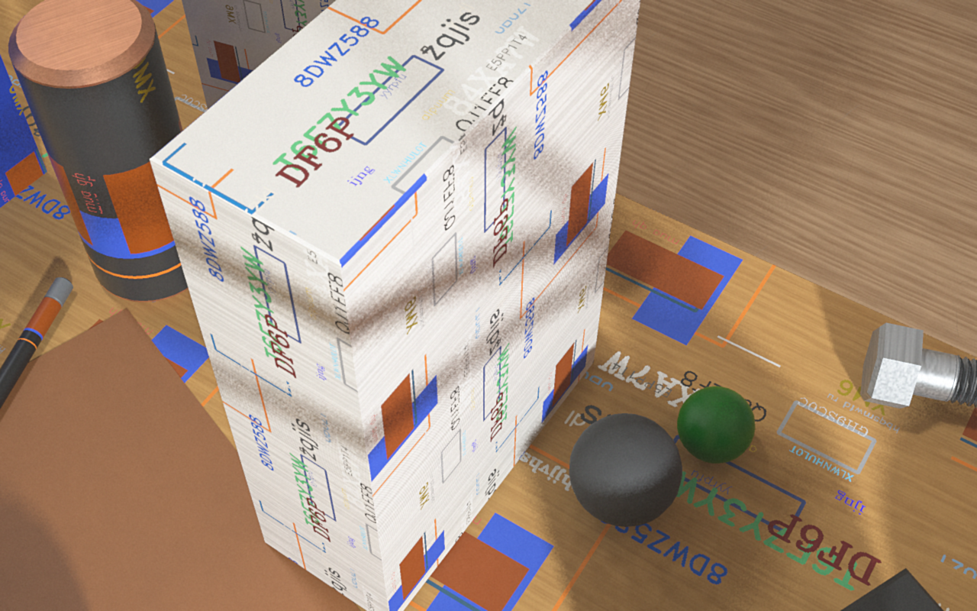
> The can located at (105, 133) closer than the spot at pixel (24, 142)? (Y/N)
Y
> How far off is the ball located at (625, 470) from whoever took this picture? Report lengths in centimeters.
45.0cm
> Compute the norm of the vector from the can located at (105, 133) to the ball located at (625, 470). Report lengths in centimeters.
22.9cm
> How far away does the spot at pixel (341, 359) sit from the point where this was shot? Report lengths in centimeters.
32.2cm
> Please report the distance between the lens and the spot at pixel (290, 494). Report lengths in centimeters.
41.9cm
